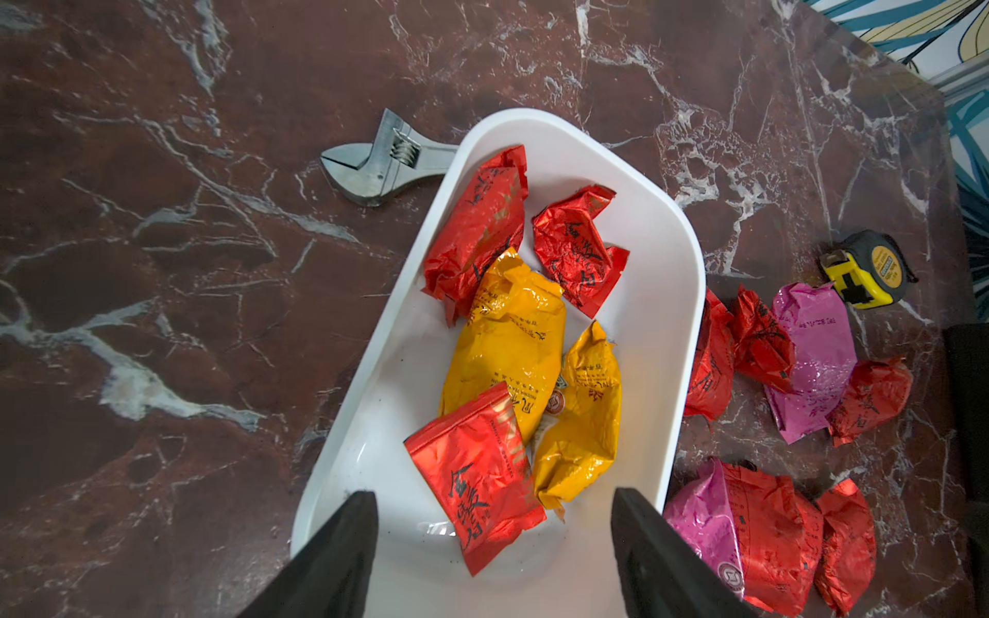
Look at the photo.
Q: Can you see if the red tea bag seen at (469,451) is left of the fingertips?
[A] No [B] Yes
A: B
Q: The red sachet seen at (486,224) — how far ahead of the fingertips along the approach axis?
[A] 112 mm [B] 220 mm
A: A
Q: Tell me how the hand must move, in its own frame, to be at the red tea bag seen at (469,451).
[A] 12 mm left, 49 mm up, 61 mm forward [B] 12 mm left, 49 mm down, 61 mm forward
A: B
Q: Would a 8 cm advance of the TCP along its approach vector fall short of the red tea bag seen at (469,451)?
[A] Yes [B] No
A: B
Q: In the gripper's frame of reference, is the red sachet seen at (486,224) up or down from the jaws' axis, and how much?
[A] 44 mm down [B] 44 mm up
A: B
